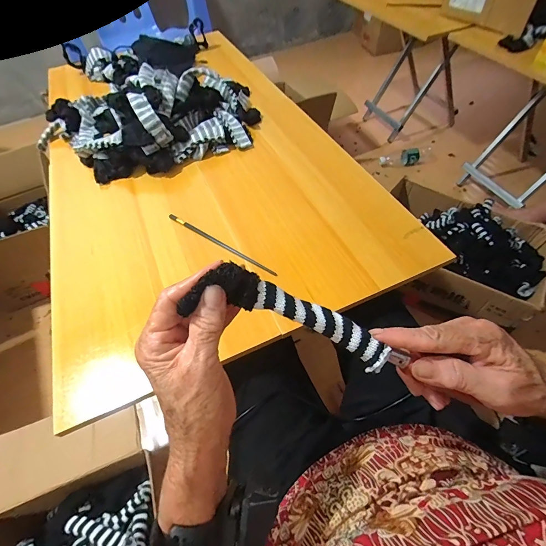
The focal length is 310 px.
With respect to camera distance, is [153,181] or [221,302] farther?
[153,181]

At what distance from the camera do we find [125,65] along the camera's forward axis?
2.910ft

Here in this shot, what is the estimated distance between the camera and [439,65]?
1.250 m

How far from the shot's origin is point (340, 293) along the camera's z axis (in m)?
0.456

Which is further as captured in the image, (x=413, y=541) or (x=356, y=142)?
(x=356, y=142)

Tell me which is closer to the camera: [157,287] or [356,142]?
[157,287]

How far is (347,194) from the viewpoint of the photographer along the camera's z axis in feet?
1.870

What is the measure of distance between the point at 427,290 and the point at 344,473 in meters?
0.704

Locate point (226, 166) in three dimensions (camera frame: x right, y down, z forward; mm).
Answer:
(-97, -223, 650)

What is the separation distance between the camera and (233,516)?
0.784 ft

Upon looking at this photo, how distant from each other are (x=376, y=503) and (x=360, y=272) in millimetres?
291

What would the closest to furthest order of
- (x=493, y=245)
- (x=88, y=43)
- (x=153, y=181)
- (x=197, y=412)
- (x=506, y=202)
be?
1. (x=197, y=412)
2. (x=153, y=181)
3. (x=493, y=245)
4. (x=506, y=202)
5. (x=88, y=43)

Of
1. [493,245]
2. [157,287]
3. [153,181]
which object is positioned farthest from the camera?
[493,245]

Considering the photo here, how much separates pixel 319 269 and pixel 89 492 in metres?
0.598

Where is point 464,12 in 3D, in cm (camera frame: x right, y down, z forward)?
(59.5, -80.9, 96.5)

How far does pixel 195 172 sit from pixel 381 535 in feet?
2.066

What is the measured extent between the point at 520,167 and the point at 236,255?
165.0 centimetres

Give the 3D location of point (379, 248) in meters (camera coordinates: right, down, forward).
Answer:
(0.170, -0.039, 0.499)

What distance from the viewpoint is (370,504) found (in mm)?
279

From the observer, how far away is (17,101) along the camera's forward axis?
1.856m

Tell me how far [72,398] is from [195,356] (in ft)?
0.957

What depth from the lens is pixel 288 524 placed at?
314 mm

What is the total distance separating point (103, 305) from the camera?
0.475 meters
